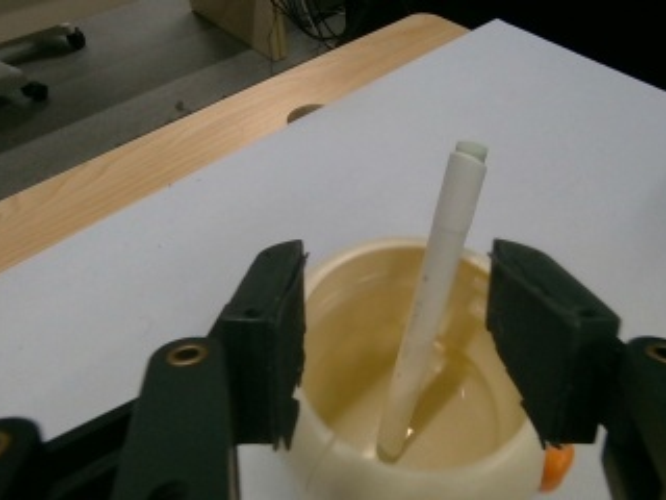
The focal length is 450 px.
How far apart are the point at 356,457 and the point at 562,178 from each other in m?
0.290

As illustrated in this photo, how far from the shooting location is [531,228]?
0.993 ft

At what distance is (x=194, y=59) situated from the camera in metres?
1.691

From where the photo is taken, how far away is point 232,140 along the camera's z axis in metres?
0.401

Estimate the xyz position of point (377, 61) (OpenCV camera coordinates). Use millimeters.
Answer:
(48, -202, 482)

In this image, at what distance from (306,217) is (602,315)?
25.3cm

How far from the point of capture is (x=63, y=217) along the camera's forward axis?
346 mm

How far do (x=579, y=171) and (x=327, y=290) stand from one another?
10.53 inches

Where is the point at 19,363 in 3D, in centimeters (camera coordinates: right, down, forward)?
(-16.9, 6.1, 24.9)

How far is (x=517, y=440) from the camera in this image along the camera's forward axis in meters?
0.123

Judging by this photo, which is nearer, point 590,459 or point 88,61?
point 590,459

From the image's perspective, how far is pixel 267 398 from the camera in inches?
2.91

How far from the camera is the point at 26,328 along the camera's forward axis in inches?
10.34

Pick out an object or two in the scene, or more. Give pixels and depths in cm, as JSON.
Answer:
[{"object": "white pen", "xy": [429, 303], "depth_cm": 14.2}]

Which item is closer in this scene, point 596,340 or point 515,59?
point 596,340

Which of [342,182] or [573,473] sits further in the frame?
[342,182]

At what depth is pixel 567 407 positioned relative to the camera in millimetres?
72

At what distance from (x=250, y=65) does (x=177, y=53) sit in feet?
0.997
